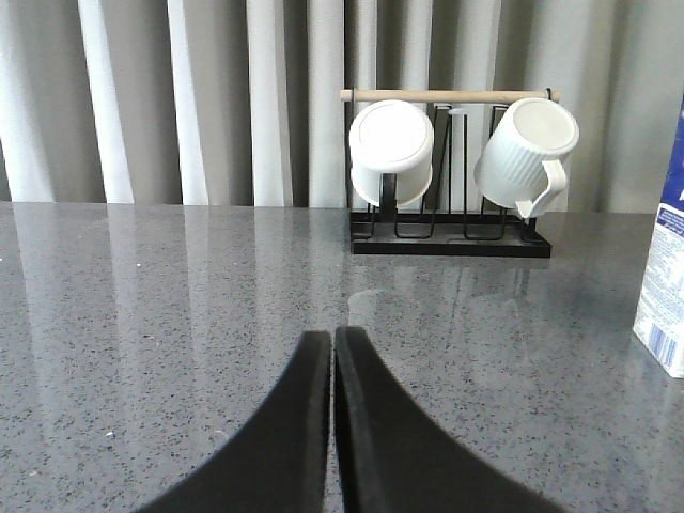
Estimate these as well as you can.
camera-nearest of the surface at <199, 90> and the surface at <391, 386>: The surface at <391, 386>.
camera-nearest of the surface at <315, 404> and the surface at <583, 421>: The surface at <315, 404>.
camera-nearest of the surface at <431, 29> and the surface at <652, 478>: The surface at <652, 478>.
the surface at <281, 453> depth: 0.069 m.
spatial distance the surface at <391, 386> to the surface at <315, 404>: 0.013 m.
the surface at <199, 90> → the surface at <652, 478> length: 0.666 m.
